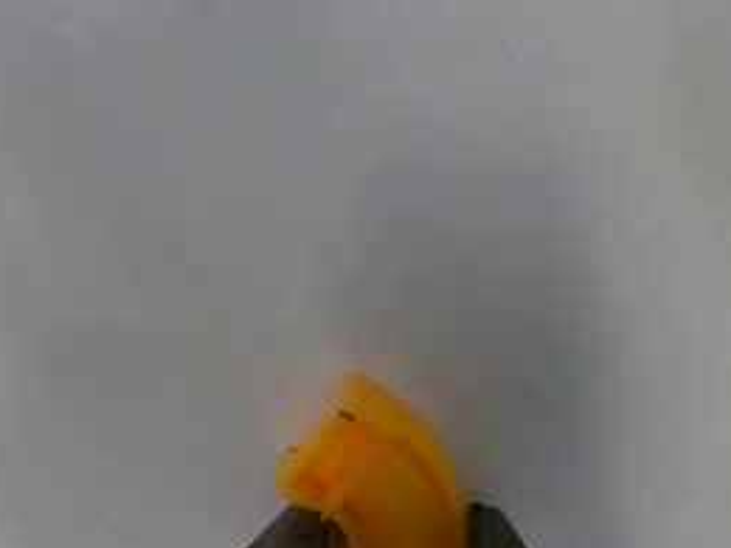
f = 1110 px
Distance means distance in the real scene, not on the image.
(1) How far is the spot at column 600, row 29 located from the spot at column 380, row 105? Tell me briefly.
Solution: Around 2.6 centimeters.
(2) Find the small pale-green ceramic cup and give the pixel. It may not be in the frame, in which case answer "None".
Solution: None
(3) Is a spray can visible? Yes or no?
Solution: no
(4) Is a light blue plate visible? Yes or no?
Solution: no
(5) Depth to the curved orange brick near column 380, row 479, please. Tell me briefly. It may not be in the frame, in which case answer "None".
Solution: 14.0 centimeters from the camera.
